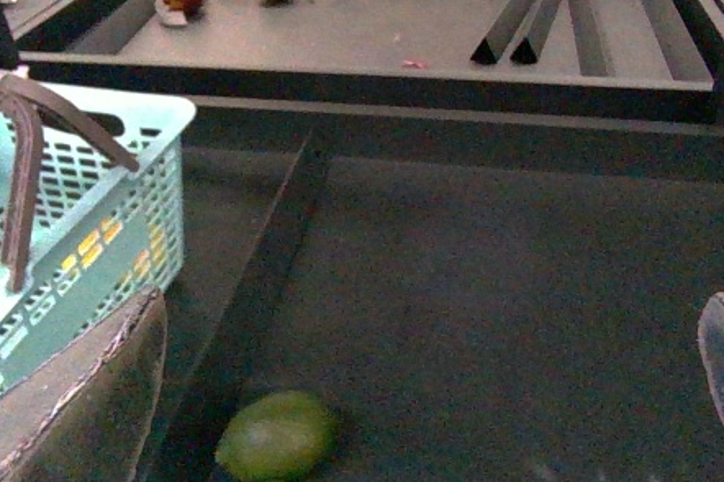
Operator: The avocados at pixel (276, 435): how do the jaws need to move on all three axes to get there?
Robot: To land the fingertips on the avocados at pixel (276, 435), translate the gripper 8.6 cm left, 34.7 cm down and 24.4 cm forward.
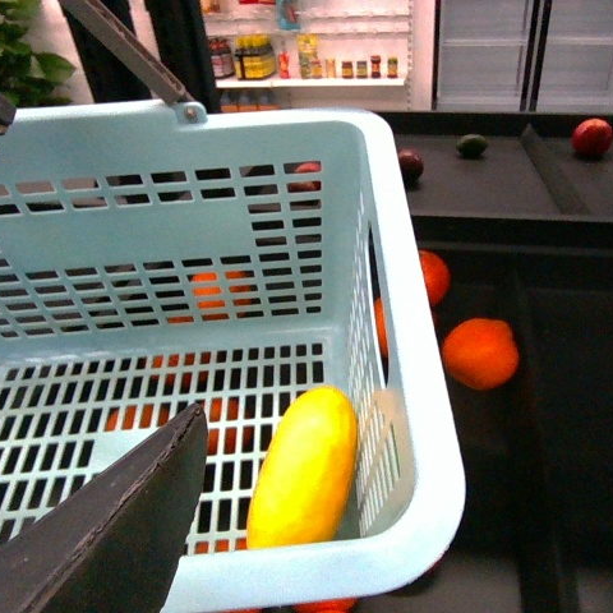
Operator: The mango at pixel (303, 466): how do the jaws need to move on all three axes to get there?
Robot: To land the fingertips on the mango at pixel (303, 466), translate the gripper 4.7 cm left, 14.6 cm down and 12.6 cm forward.
